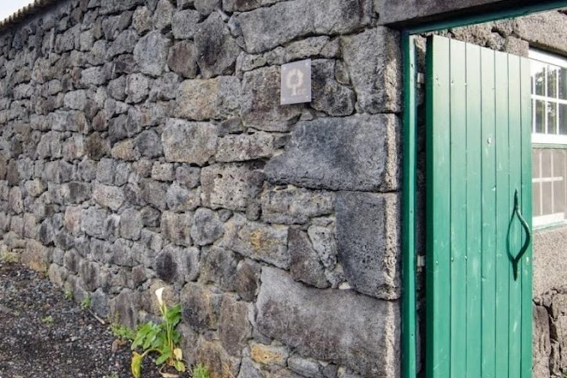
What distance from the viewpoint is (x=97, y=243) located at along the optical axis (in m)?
5.03

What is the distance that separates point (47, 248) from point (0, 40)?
3253mm

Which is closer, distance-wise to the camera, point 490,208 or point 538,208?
point 490,208

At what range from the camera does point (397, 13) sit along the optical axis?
2669 mm

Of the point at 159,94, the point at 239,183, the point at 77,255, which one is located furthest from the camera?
the point at 77,255

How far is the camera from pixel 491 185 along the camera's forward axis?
3369mm

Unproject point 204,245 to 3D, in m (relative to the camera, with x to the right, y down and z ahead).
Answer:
(-0.58, 0.39, 3.82)

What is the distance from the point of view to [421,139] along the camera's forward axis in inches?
116

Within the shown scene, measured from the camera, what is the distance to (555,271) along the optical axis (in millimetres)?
4407

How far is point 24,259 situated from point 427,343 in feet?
16.9

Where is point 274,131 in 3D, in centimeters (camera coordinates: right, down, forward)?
(-7, -35, 325)

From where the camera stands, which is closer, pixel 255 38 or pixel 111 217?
pixel 255 38

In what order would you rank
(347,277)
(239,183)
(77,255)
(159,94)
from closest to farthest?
(347,277) < (239,183) < (159,94) < (77,255)

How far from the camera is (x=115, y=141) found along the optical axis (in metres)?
4.72

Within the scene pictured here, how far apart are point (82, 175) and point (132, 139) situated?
1089 millimetres

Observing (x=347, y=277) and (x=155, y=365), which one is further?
(x=155, y=365)

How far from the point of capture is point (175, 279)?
4126 mm

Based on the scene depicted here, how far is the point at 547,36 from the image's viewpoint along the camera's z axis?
4195 mm

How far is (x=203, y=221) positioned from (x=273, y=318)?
2.85 ft

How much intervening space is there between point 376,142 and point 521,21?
1885 millimetres

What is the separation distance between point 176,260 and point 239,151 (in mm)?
1122

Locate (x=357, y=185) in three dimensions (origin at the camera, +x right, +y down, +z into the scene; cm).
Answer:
(35, -3, 285)

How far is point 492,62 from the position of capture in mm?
3348
